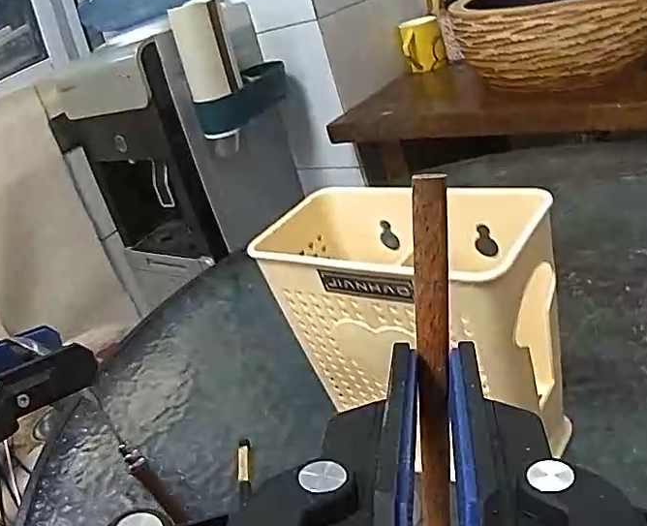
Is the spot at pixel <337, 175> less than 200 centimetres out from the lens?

yep

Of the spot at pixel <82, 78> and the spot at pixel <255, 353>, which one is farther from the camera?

the spot at pixel <82, 78>

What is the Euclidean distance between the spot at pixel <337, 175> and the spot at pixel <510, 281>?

98.3 centimetres

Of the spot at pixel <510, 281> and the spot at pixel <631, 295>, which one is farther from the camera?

the spot at pixel <631, 295>

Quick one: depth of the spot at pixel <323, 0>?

102.1 centimetres

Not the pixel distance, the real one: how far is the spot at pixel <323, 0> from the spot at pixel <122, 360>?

75.7 centimetres

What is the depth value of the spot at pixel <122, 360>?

56.8 centimetres

